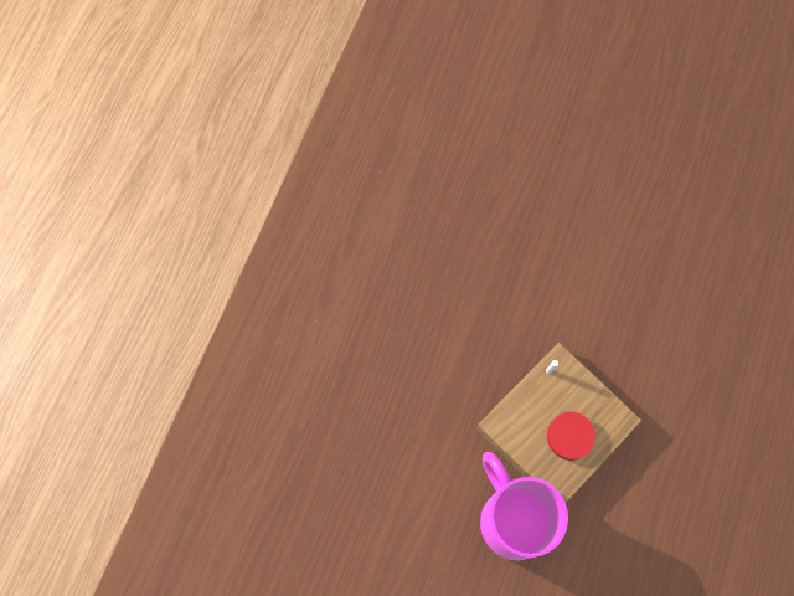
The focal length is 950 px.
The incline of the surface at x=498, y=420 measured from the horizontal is 0 deg.
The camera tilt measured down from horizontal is 72 deg.
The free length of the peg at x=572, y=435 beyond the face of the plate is 0.011 m.
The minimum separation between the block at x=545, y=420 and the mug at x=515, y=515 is 0.004 m.
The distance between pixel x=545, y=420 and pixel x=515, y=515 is 0.100 m.
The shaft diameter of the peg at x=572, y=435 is 0.047 m.
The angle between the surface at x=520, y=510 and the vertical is 90 deg.
